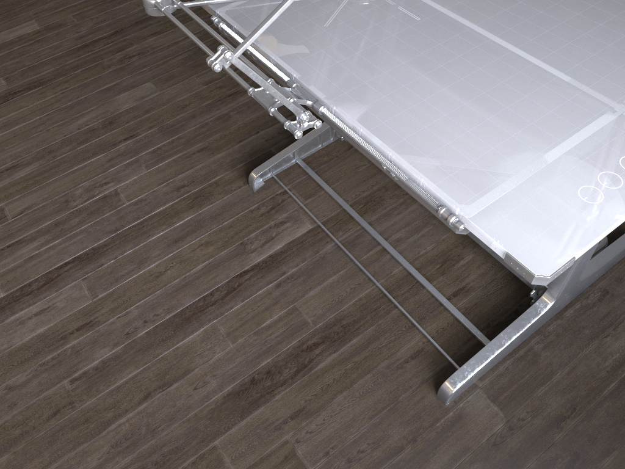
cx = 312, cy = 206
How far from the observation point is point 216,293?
1.81m

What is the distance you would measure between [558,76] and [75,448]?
1.58 metres

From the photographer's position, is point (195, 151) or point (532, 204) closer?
point (532, 204)

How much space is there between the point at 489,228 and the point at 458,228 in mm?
52

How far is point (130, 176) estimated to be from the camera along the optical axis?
2.19m

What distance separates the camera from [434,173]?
102 centimetres

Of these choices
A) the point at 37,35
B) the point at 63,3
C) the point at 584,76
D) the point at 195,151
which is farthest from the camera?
the point at 63,3

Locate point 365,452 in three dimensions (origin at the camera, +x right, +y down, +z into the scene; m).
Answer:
(0.14, 0.66, 1.45)

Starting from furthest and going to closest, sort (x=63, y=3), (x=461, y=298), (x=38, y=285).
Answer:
1. (x=63, y=3)
2. (x=38, y=285)
3. (x=461, y=298)

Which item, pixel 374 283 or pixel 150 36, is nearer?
pixel 374 283

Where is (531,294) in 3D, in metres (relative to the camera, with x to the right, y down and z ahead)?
(0.65, 0.26, 1.59)

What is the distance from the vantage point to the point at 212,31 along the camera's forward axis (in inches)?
51.5

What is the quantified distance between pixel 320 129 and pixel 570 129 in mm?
1161

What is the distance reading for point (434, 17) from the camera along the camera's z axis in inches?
53.5

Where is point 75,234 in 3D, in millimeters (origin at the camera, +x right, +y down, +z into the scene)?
(-884, 104, 2020)

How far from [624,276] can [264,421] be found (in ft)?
3.97

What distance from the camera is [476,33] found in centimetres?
130

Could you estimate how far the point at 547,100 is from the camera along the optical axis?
1.13 m

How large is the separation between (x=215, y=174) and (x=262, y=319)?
0.69m

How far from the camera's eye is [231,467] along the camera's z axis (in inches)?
57.3

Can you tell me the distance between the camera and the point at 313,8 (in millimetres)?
1424

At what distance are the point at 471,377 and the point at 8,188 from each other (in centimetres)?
190

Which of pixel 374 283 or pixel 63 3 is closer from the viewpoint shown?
pixel 374 283
